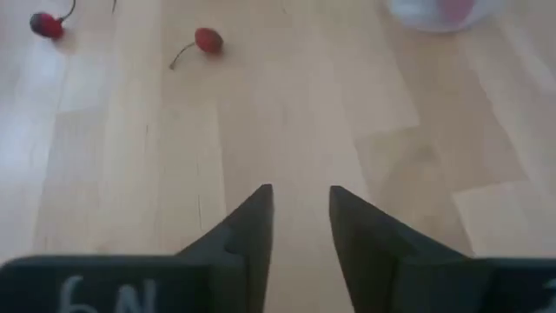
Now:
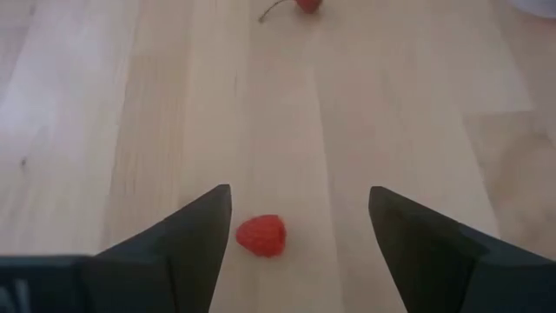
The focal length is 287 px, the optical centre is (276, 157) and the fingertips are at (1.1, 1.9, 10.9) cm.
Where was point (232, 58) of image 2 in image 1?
[145, 107]
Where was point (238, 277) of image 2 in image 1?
out of view
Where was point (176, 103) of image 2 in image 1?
[93, 156]
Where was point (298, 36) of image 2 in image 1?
[204, 77]
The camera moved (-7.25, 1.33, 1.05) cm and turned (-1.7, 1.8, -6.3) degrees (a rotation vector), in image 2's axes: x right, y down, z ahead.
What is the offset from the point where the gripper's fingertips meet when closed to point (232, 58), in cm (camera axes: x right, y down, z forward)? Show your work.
In image 1: (145, 107)
Lens distortion: small
Without the rotation = (145, 107) rotated by (1.7, -1.8, 6.3) degrees = (140, 82)
Disparity in x = 140 - 232 = -92 px
Pixels from centre = 140 - 276 = -136 px
Depth = (focal length × move right - pixels from centre × move ahead) / disparity = (287 × (-7.25) - (-136) × 1.05) / (-92) = (-2080.75 - (-142.8)) / (-92) = -1937.95 / (-92) = 21.1 cm
Right of the camera = (x - centre x) × depth / focal length = (232 - 276) × 21.1 / 287 = -3.2 cm
Down from the camera = (y - centre y) × depth / focal length = (58 - 157) × 21.1 / 287 = -7.3 cm
Offset = (right, down, depth) - fingertips = (-3.2, -7.3, 21.1) - (1.1, 1.9, 10.9) = (-4.3, -9.2, 10.2) cm
Between the fingers? no
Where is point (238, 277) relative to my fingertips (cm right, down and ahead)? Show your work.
In image 1: out of view, so can't triangulate
Depth by eye ≈ 15.8 cm
Right of the camera = (x - centre x) × depth / focal length = (238 - 276) × 15.8 / 287 = -2.1 cm
Down from the camera = (y - centre y) × depth / focal length = (277 - 157) × 15.8 / 287 = 6.6 cm
Offset = (right, down, depth) - fingertips = (-2.1, 6.6, 15.8) - (1.1, 1.9, 10.9) = (-3.2, 4.7, 4.9) cm
Between the fingers? no
